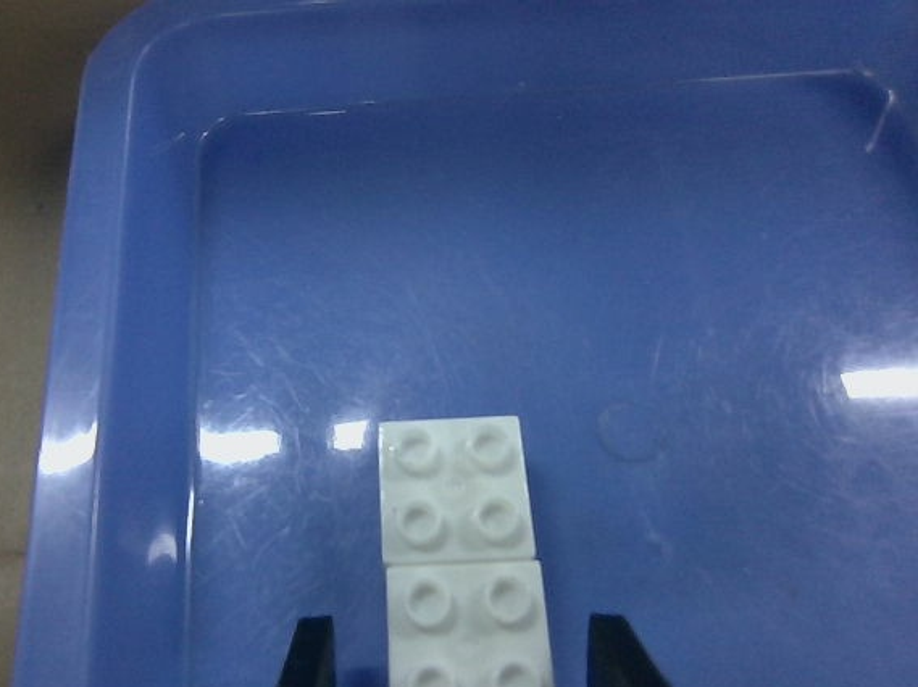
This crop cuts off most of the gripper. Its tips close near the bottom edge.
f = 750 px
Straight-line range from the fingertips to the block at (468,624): 1.2 cm.
